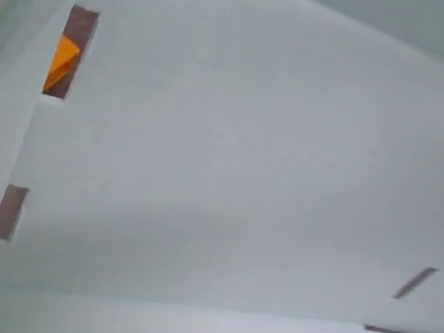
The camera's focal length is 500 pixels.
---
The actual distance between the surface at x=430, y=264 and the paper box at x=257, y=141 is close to 9.4 cm.
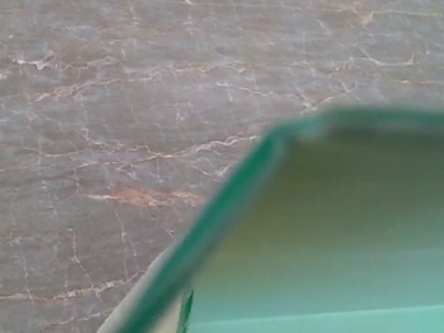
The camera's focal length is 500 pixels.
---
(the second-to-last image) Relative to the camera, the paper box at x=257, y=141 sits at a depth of 12.3 cm.
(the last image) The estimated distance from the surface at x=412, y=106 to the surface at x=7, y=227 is 25.1 cm.
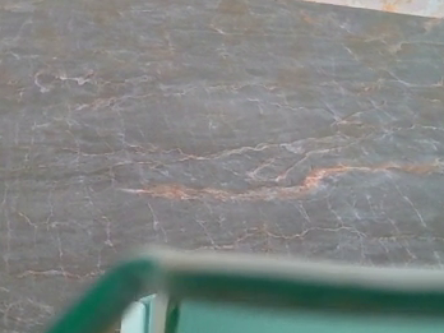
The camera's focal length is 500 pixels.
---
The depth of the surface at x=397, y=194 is 27.0 cm.
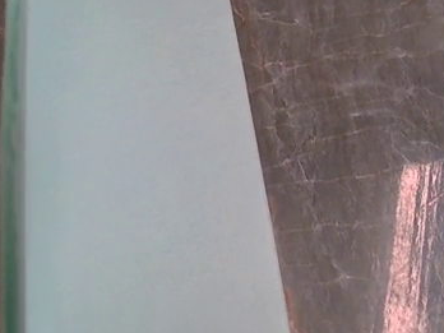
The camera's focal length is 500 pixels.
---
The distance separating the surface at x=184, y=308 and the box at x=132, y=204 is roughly 1.6 cm.
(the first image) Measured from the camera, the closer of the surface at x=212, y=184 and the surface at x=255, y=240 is the surface at x=212, y=184.
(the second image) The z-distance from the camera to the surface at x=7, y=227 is 21.2 cm.
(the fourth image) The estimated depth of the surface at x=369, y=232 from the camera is 20.3 cm.
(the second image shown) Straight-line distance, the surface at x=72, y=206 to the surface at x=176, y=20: 19.0 cm.
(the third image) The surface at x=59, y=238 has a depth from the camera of 21.4 cm.
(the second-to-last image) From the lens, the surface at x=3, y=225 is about 21.5 cm away.
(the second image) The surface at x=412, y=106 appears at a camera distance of 33.0 cm.
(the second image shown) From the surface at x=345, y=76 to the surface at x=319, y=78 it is 1.9 cm.
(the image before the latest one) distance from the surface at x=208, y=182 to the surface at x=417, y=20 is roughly 31.2 cm
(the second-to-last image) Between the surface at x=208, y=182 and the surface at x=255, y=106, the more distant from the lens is the surface at x=255, y=106.
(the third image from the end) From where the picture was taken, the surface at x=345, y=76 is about 34.5 cm away.
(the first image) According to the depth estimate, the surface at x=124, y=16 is 9.2 cm from the camera.
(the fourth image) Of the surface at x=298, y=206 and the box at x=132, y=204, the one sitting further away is the surface at x=298, y=206.
